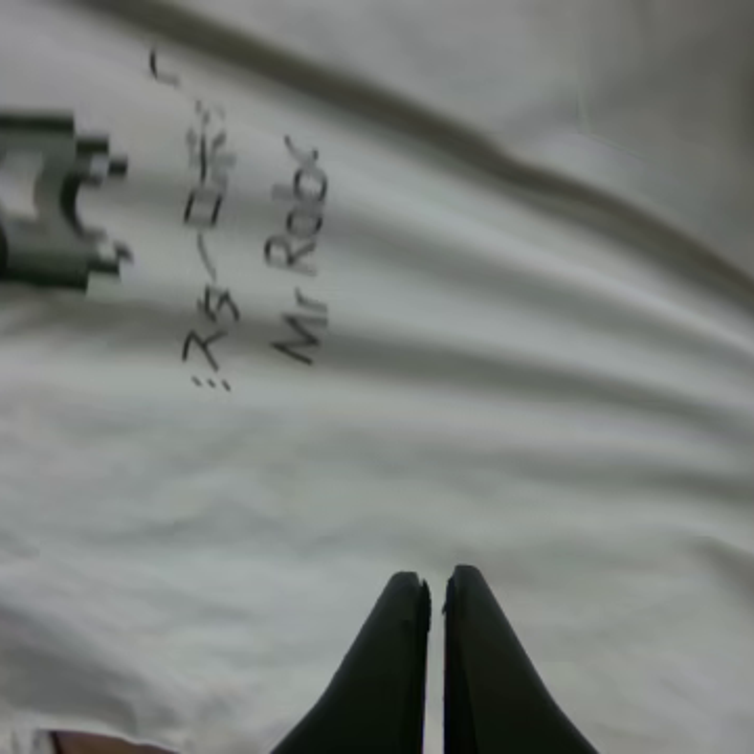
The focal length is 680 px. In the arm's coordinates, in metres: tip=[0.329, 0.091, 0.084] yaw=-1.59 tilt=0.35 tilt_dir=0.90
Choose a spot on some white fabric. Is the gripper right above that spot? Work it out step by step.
White fabric: pixel (750, 459)
Where the gripper would land: (534, 433)
Gap right in the picture ≈ 0.054 m
Gap up in the picture ≈ -0.003 m
Picture right, in the arm's axes = (cos(yaw), sin(yaw)) = (cos(-1.59), sin(-1.59)) = (-0.019, -1.000)
Picture up, in the arm's axes = (-sin(yaw), cos(yaw)) = (1.000, -0.019)
Move = gap right × picture right + gap up × picture up = 0.054 × (-0.019, -1.000) + (-0.003) × (1.000, -0.019) = (-0.004, -0.054) m
Goal = tip + move = (0.329, 0.091) + (-0.004, -0.054) = (0.325, 0.037) m
Distance to move = √((-0.004)² + (-0.054)²) = 0.054 m
Lined up (within 0.02 m)? 0.054 ≥ 0.02, so no
